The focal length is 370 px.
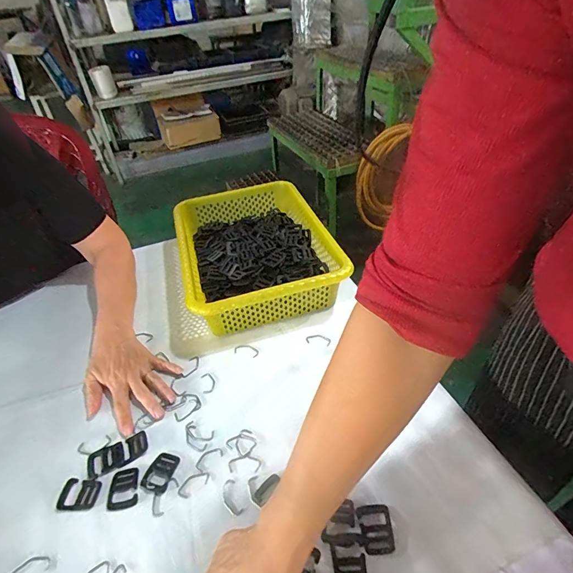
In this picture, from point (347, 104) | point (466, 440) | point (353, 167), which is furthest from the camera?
point (347, 104)

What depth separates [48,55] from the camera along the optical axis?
67.85 inches

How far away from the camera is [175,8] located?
2.094 meters

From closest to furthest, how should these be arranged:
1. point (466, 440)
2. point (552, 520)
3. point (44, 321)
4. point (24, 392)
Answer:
point (552, 520), point (466, 440), point (24, 392), point (44, 321)

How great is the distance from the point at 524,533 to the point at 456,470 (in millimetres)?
74

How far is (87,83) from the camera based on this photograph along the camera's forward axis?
213.7 centimetres

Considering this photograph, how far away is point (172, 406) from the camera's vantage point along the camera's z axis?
0.502 m

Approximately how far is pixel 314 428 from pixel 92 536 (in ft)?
0.962

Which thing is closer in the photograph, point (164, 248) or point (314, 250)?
point (314, 250)

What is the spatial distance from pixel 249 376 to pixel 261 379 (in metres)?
0.018

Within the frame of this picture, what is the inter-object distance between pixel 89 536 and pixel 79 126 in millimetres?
2457

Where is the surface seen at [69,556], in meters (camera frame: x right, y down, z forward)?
(-0.218, 0.271, 0.377)

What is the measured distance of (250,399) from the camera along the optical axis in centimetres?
50.5

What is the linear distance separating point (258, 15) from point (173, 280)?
2.376 metres

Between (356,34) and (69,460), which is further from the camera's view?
(356,34)

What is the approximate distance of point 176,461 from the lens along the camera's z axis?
0.443 m

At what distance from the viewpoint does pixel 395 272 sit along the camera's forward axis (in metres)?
0.241

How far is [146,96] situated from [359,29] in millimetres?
1394

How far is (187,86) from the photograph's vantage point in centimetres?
252.7

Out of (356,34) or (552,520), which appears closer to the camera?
(552,520)

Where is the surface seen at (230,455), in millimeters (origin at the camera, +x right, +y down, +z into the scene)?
(-67, 201, 446)

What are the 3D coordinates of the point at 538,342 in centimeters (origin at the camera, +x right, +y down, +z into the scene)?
(27.8, 6.2, 41.5)

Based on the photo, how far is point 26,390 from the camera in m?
0.533
